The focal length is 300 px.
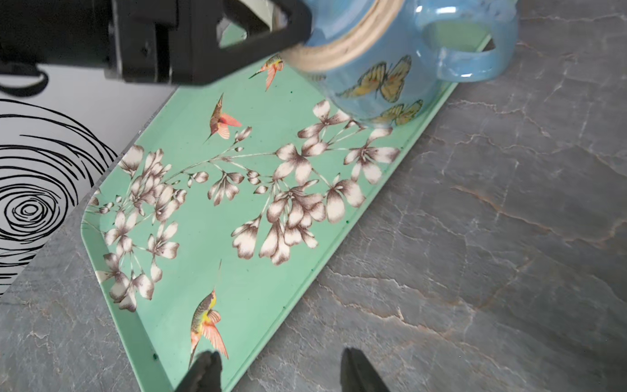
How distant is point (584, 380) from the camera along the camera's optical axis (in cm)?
16.7

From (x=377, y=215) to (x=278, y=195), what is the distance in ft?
0.292

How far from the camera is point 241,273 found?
0.839 feet

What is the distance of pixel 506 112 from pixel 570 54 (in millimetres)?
57

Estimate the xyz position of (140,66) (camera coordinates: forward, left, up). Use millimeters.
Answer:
(104, 63, 45)

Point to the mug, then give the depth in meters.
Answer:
(381, 77), 0.182 meters

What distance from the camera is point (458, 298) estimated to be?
19.9 centimetres

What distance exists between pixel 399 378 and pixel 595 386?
0.091 m

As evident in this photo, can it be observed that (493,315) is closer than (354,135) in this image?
Yes

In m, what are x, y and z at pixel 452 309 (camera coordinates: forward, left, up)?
(0.197, -0.084, -0.065)

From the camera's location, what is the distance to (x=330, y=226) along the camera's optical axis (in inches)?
9.61

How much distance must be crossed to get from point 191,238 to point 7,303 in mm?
328

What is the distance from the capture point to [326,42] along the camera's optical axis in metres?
0.165

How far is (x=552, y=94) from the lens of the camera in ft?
0.747

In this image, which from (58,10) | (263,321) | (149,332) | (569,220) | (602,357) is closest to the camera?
(58,10)

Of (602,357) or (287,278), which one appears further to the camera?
(287,278)

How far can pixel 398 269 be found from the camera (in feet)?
0.715

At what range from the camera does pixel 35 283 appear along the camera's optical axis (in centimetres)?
36.9
